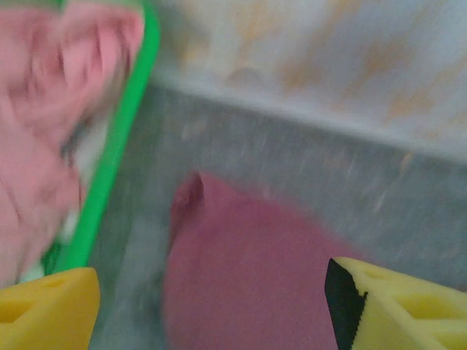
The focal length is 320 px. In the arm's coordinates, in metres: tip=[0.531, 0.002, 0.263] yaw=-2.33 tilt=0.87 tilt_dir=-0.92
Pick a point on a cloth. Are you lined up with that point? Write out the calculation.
Cloth: pixel (248, 259)
Spot straight below the gripper: (170, 287)
Error right in the picture ≈ 0.082 m
Error up in the picture ≈ 0.027 m
Picture right, in the arm's axes = (cos(yaw), sin(yaw)) = (cos(-2.33), sin(-2.33)) = (-0.688, -0.725)
Picture up, in the arm's axes = (-sin(yaw), cos(yaw)) = (0.725, -0.688)
Move = error right × picture right + error up × picture up = 0.082 × (-0.688, -0.725) + 0.027 × (0.725, -0.688) = (-0.037, -0.078) m
New position = tip + move = (0.531, 0.002) + (-0.037, -0.078) = (0.494, -0.076) m
Distance to move = √((-0.037)² + (-0.078)²) = 0.086 m
Lined up (within 0.02 m)? 0.086 ≥ 0.02, so no
